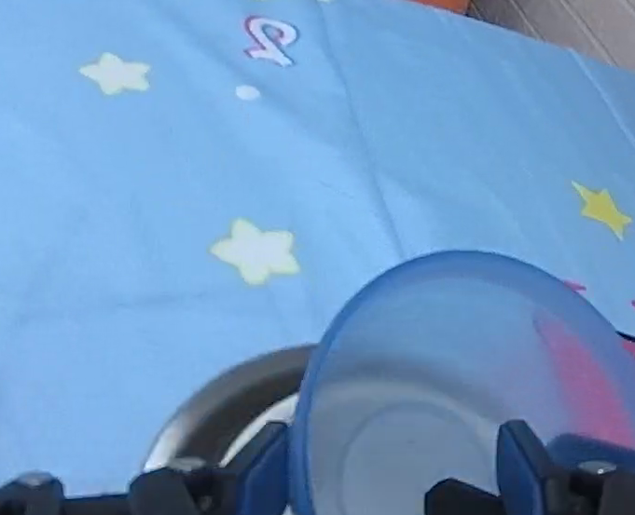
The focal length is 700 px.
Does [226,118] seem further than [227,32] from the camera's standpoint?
No

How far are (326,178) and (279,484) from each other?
24.8 cm

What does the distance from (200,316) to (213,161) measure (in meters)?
0.095

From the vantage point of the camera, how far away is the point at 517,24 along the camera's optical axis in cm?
107.6

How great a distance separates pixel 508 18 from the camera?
110.2 cm

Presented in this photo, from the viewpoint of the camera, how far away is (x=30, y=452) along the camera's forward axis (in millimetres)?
212

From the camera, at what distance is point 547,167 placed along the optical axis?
1.464 feet

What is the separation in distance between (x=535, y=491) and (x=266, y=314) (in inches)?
7.57

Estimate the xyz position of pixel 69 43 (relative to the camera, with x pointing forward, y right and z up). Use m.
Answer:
(0.363, -0.143, 0.120)

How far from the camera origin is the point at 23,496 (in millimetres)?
91

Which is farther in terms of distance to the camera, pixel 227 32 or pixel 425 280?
pixel 227 32

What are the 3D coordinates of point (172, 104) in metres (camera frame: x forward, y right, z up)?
(0.356, -0.078, 0.080)

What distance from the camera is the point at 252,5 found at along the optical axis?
454 mm

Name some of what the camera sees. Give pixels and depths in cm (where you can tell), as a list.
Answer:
- steel bowl (214, 424): 19.7 cm
- clear blue plastic bowl (476, 414)

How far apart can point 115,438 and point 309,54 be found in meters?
0.286

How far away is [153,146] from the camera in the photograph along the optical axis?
0.331 m

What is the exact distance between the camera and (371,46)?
0.471m

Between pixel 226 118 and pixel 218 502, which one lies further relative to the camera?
pixel 226 118
